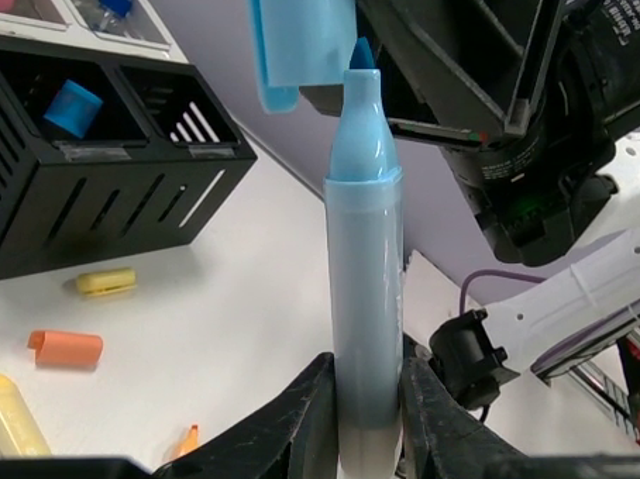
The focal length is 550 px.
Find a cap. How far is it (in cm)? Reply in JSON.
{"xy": [74, 109], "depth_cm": 38.6}
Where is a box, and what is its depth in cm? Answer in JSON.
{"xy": [23, 199], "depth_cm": 34.4}
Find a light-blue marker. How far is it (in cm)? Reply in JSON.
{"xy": [365, 312], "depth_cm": 12.1}
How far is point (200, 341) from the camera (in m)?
0.493
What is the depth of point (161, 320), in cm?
47.6
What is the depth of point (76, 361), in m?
0.397
